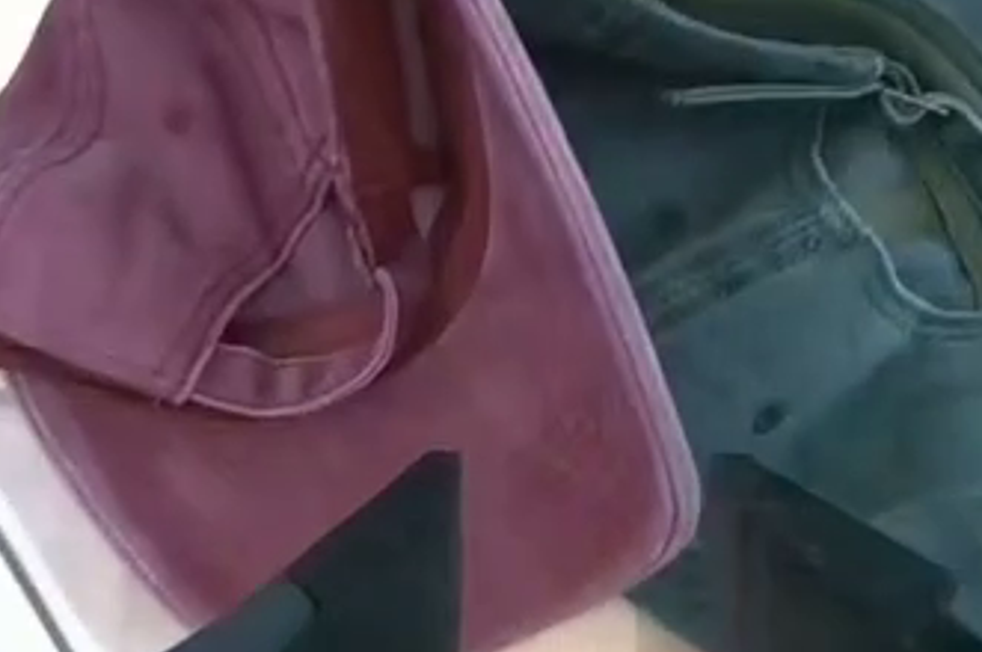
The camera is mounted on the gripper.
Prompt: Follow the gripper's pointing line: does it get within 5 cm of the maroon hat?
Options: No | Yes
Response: No

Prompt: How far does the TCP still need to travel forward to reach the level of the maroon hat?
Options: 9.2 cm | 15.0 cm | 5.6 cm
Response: 15.0 cm

